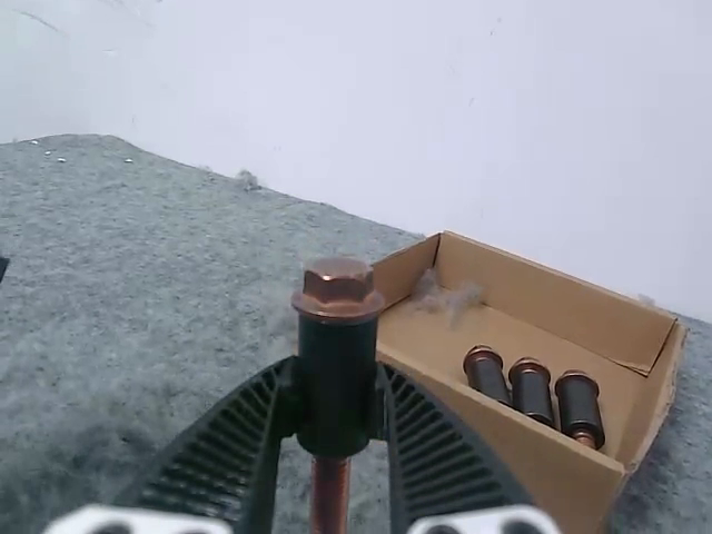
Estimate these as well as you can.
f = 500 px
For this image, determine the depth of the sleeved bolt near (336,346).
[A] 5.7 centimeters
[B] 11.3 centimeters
[B]
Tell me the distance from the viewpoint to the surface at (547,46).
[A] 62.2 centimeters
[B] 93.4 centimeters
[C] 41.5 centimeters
[C]
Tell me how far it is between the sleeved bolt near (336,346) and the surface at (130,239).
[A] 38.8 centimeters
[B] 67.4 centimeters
[A]
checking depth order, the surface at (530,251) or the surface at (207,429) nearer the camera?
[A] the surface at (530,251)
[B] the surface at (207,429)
[B]
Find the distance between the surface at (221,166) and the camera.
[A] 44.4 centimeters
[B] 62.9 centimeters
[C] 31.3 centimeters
[B]
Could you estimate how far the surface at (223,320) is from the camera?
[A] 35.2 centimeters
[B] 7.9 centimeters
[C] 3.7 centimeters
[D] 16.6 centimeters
[A]
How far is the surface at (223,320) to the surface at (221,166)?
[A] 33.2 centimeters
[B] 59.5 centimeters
[A]
